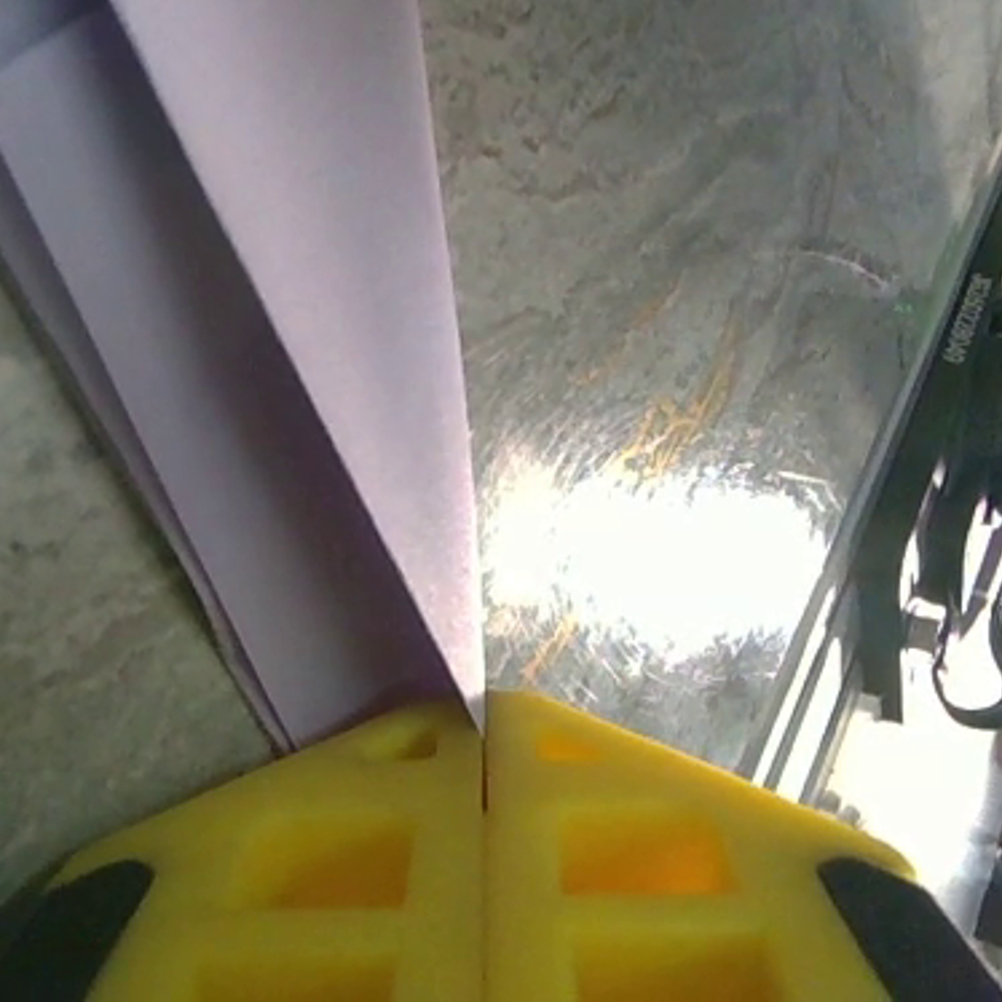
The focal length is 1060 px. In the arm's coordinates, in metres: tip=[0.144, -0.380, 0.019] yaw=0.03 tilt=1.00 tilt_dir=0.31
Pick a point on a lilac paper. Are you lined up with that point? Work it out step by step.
Lilac paper: pixel (263, 119)
Spot straight below the gripper: (402, 727)
Gap right in the image ≈ -0.019 m
Gap up in the image ≈ 0.055 m
Image right, in the arm's axes = (cos(yaw), sin(yaw)) = (cos(0.03), sin(0.03)) = (1.000, 0.030)
Image up, in the arm's axes = (-sin(yaw), cos(yaw)) = (-0.030, 1.000)
Move = gap right * image right + gap up * image up = -0.019 * (1.000, 0.030) + 0.055 * (-0.030, 1.000) = (-0.021, 0.054) m
Goal = tip + move = (0.144, -0.380) + (-0.021, 0.054) = (0.123, -0.326) m
Length of the move = sqrt((-0.021)^2 + 0.054^2) = 0.058 m
Lined up (within 0.02 m)? 0.058 >= 0.02, so no
